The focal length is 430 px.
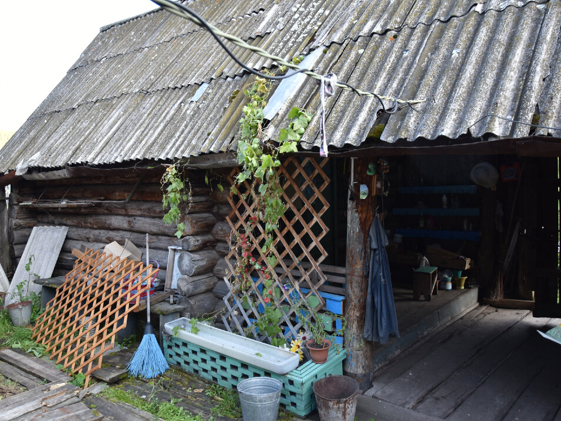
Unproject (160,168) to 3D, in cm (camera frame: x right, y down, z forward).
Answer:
(-147, -51, 529)

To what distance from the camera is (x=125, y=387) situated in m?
4.61

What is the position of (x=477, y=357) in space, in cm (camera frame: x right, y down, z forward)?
(240, 178, 527)

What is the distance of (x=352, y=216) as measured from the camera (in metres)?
4.19

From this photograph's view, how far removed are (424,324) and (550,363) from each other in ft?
4.89

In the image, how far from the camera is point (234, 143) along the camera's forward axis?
14.9ft

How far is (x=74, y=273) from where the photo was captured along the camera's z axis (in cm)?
610

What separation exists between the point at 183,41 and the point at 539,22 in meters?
5.93

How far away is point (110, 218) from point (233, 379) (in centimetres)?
346

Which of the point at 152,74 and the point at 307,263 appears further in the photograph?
the point at 152,74

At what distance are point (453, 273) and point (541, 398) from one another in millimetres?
3472

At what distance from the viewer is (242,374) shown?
14.3 ft

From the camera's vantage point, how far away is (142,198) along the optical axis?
20.1ft

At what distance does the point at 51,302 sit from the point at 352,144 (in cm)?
475

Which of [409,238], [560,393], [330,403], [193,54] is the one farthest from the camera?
[409,238]

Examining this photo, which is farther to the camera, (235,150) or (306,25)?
(306,25)

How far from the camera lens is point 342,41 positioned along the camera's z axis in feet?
15.9

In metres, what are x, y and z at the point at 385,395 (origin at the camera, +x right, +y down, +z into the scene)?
(1.06, 1.86, 4.36)

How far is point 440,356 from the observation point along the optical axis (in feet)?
17.4

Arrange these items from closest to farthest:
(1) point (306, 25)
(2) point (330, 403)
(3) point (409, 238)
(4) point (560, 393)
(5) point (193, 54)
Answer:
(2) point (330, 403)
(4) point (560, 393)
(1) point (306, 25)
(5) point (193, 54)
(3) point (409, 238)

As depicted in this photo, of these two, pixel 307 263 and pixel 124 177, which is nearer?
pixel 307 263

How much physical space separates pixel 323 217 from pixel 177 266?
2.54 m

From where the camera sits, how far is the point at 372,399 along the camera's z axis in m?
4.27
